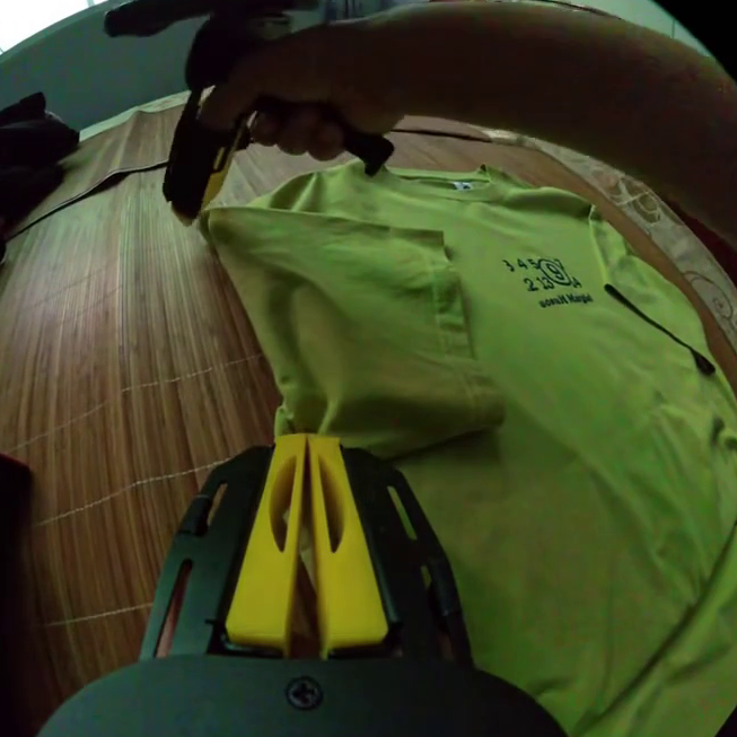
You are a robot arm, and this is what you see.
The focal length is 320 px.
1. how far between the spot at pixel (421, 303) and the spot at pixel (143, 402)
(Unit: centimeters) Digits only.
26.8
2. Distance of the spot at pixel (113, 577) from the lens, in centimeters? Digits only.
13.9
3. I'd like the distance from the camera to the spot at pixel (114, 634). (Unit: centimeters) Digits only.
11.5
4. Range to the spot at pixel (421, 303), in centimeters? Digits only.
31.8
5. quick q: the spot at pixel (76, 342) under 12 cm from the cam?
no
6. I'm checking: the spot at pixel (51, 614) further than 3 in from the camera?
yes
